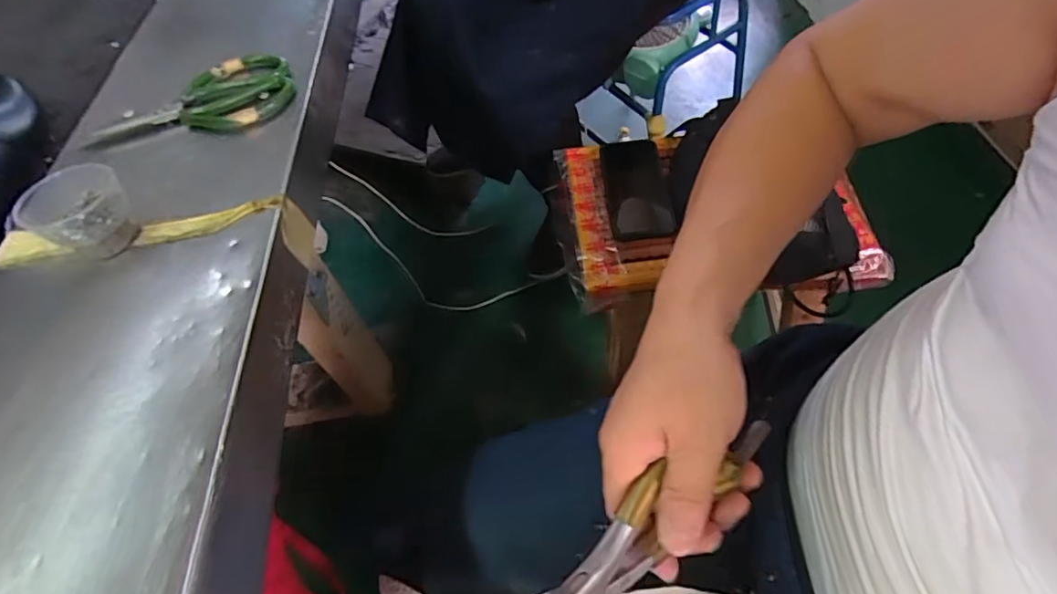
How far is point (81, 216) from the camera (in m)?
0.395
